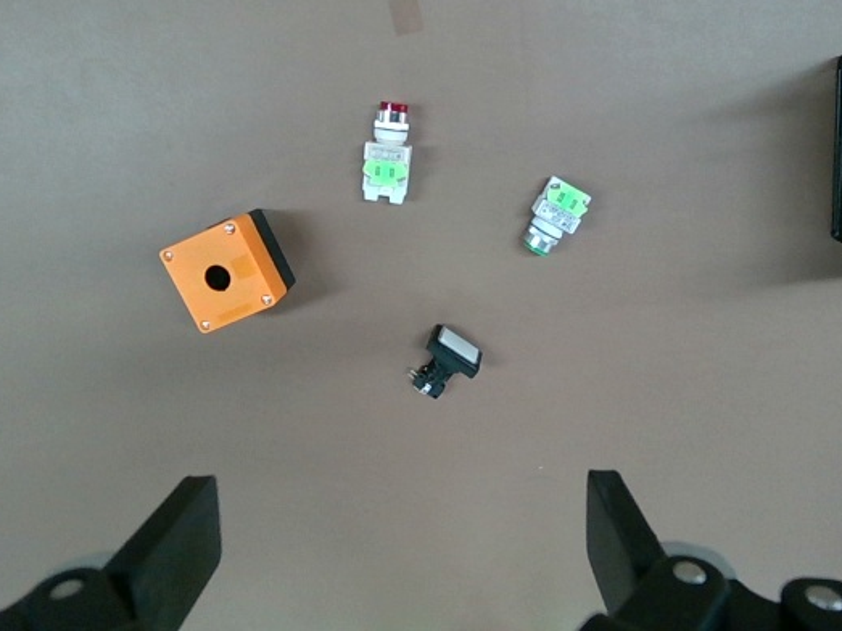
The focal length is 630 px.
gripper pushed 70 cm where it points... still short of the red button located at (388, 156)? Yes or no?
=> no
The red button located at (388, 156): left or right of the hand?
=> left
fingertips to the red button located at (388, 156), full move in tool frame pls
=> left 3.8 cm, then up 10.9 cm, then forward 36.1 cm
